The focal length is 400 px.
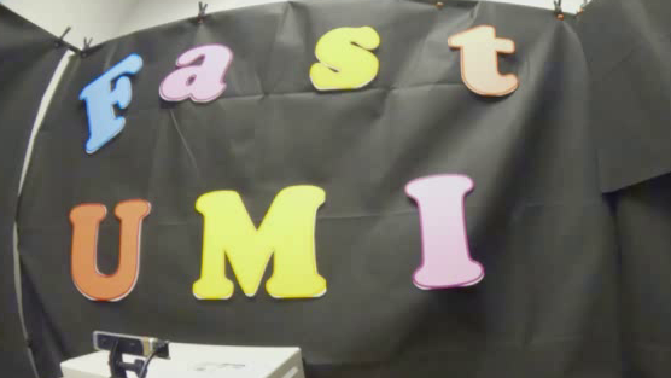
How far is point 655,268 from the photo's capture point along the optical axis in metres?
0.595

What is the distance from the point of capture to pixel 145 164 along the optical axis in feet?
3.480

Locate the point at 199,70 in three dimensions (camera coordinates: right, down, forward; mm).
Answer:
(-460, -430, 1145)

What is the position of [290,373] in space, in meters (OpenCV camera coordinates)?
(-0.107, 0.373, 0.646)

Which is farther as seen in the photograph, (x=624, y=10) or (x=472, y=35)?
(x=472, y=35)

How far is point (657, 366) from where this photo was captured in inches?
20.48

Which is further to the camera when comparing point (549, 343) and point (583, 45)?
point (583, 45)

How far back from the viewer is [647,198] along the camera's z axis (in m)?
0.653

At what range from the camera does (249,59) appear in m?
1.134

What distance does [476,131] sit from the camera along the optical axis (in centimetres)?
94.8

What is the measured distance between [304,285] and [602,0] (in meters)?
1.264

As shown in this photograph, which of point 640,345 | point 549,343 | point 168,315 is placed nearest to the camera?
point 640,345

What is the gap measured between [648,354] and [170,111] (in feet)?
4.838

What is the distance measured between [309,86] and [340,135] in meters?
0.205

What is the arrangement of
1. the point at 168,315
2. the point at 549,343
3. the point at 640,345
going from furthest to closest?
the point at 168,315 > the point at 549,343 > the point at 640,345

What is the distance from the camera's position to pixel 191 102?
1.115m

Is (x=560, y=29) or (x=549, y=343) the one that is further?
(x=560, y=29)

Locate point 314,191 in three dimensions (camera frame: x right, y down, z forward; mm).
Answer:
(-54, 6, 975)

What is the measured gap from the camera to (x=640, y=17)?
68.6 centimetres

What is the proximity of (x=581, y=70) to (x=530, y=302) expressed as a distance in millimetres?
798

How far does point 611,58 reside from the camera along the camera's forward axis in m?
0.820

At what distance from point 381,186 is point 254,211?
1.095 feet

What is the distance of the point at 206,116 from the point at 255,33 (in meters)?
0.343
